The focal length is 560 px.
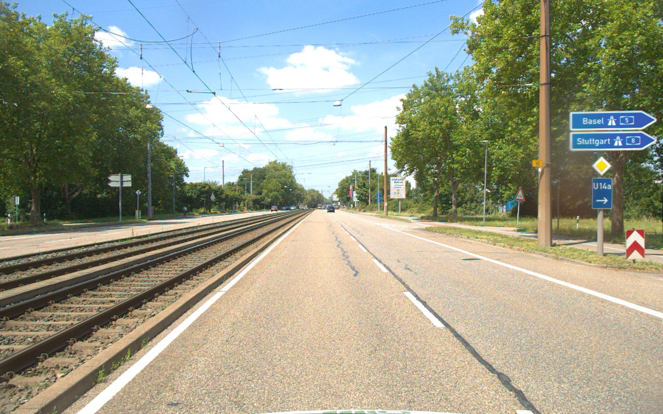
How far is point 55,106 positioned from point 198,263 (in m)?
34.1

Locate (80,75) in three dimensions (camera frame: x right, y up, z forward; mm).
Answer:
(-20560, 9841, 44799)

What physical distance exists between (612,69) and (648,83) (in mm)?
3077

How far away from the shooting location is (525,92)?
923 inches

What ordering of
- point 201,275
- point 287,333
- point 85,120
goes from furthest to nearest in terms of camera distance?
point 85,120 → point 201,275 → point 287,333

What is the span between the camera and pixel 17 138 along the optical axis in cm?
3963

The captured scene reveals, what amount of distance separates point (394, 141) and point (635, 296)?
44169 mm

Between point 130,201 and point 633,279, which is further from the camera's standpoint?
point 130,201

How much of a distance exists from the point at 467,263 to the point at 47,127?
147ft

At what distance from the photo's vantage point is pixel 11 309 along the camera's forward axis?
891 centimetres

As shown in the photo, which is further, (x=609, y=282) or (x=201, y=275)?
(x=201, y=275)

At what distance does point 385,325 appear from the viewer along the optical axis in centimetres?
716

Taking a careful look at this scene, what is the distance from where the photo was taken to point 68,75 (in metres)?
43.5

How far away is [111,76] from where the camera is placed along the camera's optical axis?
4871cm

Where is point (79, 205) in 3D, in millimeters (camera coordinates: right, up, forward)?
(-32438, -158, 70381)

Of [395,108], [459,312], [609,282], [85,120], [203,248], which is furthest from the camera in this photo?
[395,108]

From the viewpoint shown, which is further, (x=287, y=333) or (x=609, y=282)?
(x=609, y=282)

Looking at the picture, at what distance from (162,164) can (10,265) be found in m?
64.6

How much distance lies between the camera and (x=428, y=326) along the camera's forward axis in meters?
7.19

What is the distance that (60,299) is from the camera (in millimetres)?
9530

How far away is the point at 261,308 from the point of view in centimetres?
827

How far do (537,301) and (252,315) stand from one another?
479 centimetres

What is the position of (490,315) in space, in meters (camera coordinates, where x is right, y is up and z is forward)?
(2.21, -1.53, 8.02)
